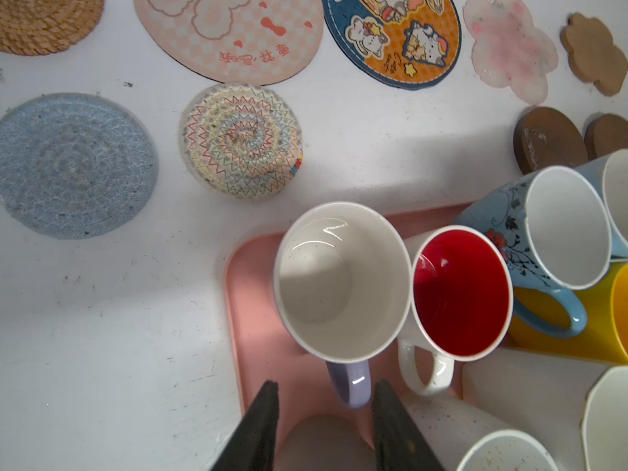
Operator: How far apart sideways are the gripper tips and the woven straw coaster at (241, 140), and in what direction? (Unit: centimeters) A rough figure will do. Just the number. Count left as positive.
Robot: 7
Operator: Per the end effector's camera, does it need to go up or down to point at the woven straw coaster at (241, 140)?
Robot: up
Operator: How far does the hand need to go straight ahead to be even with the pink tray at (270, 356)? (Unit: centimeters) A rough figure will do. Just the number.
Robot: 9
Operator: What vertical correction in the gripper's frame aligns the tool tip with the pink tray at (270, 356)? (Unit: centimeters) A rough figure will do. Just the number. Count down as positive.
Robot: 9
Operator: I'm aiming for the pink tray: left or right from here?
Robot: left
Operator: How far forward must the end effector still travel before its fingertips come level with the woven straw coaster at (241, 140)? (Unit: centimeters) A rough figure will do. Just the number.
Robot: 19
